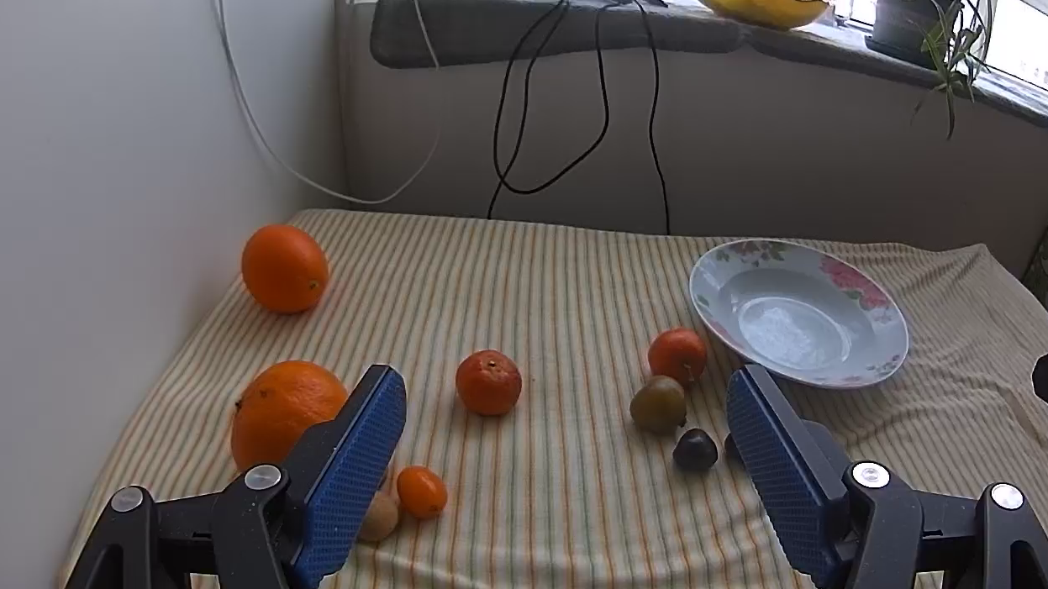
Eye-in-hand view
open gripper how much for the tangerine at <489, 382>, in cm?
Something like 3.9 cm.

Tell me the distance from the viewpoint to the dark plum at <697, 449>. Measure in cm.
It's 25.5 cm away.

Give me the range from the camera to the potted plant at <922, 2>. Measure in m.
Its depth is about 0.496 m.

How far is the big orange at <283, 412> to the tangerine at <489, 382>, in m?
Roughly 0.118 m in a straight line.

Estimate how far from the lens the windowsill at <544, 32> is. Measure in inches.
Maybe 21.0 in.

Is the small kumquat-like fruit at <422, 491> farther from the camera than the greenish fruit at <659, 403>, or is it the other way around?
My answer is the greenish fruit.

